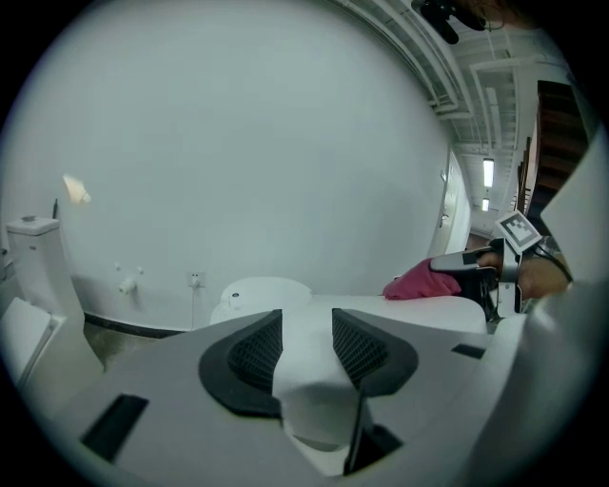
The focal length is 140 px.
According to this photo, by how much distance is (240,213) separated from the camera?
0.573 metres

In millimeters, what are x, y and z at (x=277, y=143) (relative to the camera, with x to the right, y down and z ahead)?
(-116, -437, 547)

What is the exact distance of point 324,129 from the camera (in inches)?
24.00

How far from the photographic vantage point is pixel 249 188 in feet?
1.839

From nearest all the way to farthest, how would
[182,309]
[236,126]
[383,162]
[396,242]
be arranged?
1. [236,126]
2. [182,309]
3. [383,162]
4. [396,242]

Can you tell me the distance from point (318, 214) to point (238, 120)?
0.567m

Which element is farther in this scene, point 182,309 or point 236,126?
point 182,309

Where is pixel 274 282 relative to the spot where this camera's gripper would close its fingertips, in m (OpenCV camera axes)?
(-0.130, 0.109, 0.467)

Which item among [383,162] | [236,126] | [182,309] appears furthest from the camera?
[383,162]

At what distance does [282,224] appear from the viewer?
66.4cm

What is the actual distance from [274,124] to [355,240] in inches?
30.64

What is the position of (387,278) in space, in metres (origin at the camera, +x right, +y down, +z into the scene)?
(0.793, 0.335, 1.228)

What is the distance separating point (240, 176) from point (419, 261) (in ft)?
6.647

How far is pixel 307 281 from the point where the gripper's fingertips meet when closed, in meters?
0.732

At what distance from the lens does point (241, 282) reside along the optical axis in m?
0.510

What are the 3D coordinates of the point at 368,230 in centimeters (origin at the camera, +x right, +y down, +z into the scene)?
(43.9, -8.4, 92.4)

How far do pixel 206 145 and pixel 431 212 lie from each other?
2.118 metres

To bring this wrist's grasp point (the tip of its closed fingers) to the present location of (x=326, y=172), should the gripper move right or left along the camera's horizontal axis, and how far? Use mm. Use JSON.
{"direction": "right", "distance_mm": 108}

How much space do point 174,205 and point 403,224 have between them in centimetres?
154.9

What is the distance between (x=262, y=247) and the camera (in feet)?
2.147

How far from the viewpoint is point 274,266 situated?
0.707 metres

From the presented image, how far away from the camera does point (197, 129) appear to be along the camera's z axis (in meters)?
0.396

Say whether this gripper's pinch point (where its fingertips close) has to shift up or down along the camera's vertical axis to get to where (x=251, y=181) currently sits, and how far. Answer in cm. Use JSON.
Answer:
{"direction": "up", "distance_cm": 31.3}

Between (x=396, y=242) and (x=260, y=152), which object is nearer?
(x=260, y=152)

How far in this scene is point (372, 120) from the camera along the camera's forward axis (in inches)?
27.73

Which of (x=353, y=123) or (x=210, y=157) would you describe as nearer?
(x=210, y=157)

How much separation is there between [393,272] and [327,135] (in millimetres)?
1286
